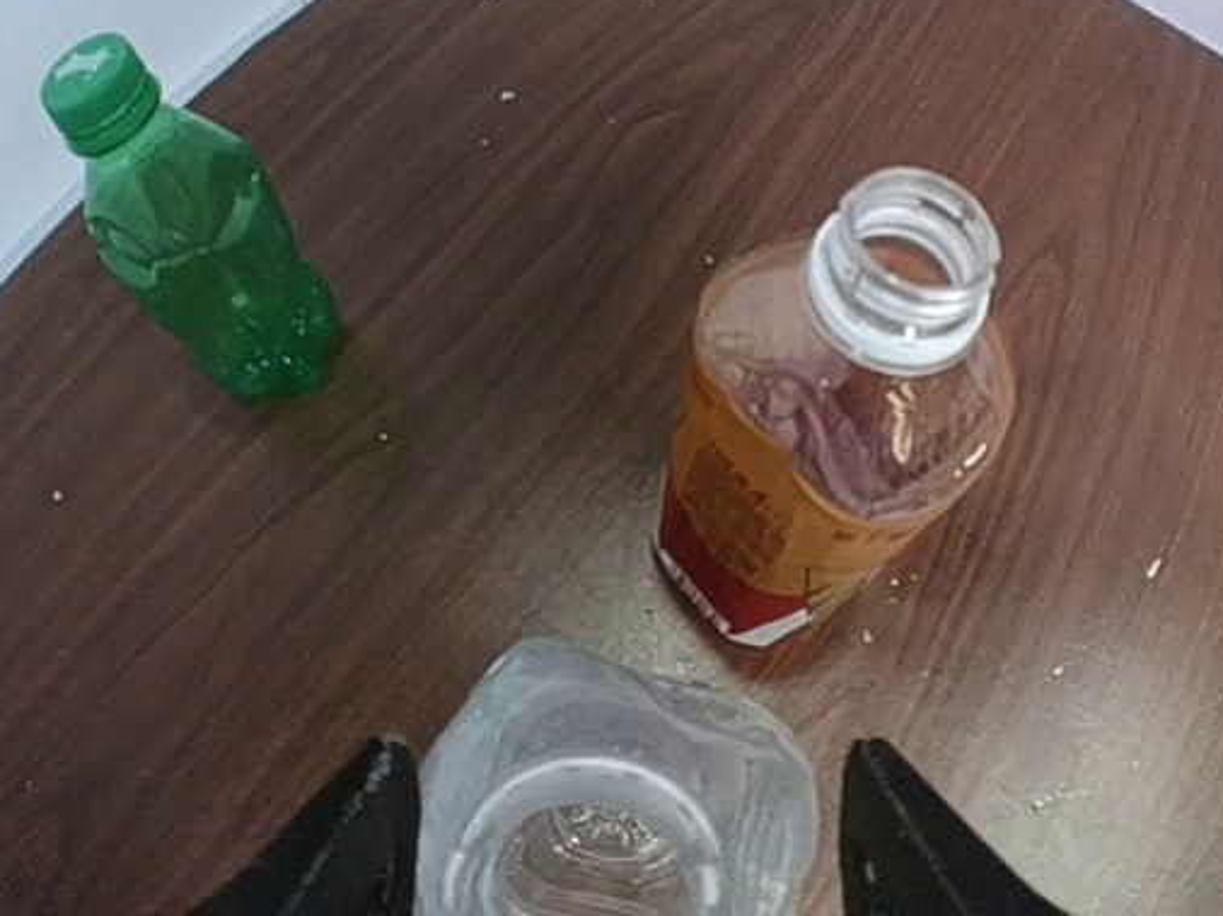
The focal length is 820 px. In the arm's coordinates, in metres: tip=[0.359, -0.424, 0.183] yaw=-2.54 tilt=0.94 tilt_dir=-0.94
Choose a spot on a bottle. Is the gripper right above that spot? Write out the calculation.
Bottle: at (849, 383)
Spot straight below the gripper: (644, 783)
Gap right in the picture ≈ 0.036 m
Gap up in the picture ≈ 0.064 m
Picture right, in the arm's axes = (cos(yaw), sin(yaw)) = (cos(-2.54), sin(-2.54)) = (-0.824, -0.566)
Picture up, in the arm's axes = (-sin(yaw), cos(yaw)) = (0.566, -0.824)
Move = gap right × picture right + gap up × picture up = 0.036 × (-0.824, -0.566) + 0.064 × (0.566, -0.824) = (0.007, -0.073) m
New position = tip + move = (0.359, -0.424) + (0.007, -0.073) = (0.366, -0.497) m
Length of the move = √(0.007² + (-0.073)²) = 0.073 m
Lined up (within 0.02 m)? 0.073 ≥ 0.02, so no
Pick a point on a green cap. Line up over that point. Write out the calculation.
Green cap: at (97, 93)
Spot straight below the gripper: (644, 783)
Gap right in the picture ≈ -0.139 m
Gap up in the picture ≈ 0.147 m
Picture right, in the arm's axes = (cos(yaw), sin(yaw)) = (cos(-2.54), sin(-2.54)) = (-0.824, -0.566)
Picture up, in the arm's axes = (-sin(yaw), cos(yaw)) = (0.566, -0.824)
Move = gap right × picture right + gap up × picture up = -0.139 × (-0.824, -0.566) + 0.147 × (0.566, -0.824) = (0.198, -0.042) m
New position = tip + move = (0.359, -0.424) + (0.198, -0.042) = (0.557, -0.466) m
Length of the move = √(0.198² + (-0.042)²) = 0.202 m
Already lined up (within 0.02 m)? 0.202 ≥ 0.02, so no
